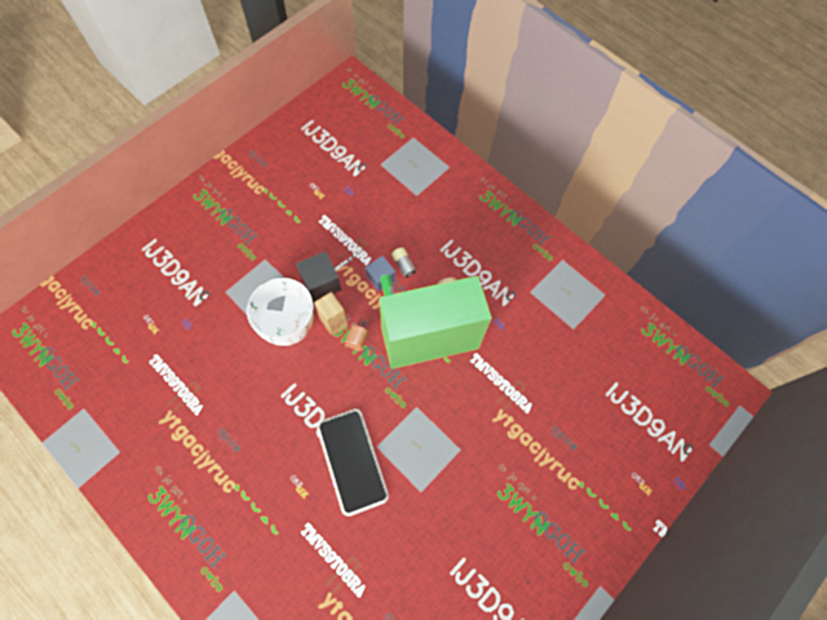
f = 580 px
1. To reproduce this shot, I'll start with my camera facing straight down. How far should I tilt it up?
around 22 deg
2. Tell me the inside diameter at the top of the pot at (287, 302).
around 4.1 inches
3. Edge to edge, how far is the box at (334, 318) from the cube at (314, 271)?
around 1.2 inches
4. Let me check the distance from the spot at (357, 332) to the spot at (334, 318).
around 2.0 inches
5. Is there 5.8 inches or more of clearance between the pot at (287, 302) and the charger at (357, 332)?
no
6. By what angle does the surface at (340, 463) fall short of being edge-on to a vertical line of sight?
around 90 deg
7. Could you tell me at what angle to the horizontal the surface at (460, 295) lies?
around 0 deg
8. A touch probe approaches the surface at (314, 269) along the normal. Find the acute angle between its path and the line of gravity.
around 0 deg
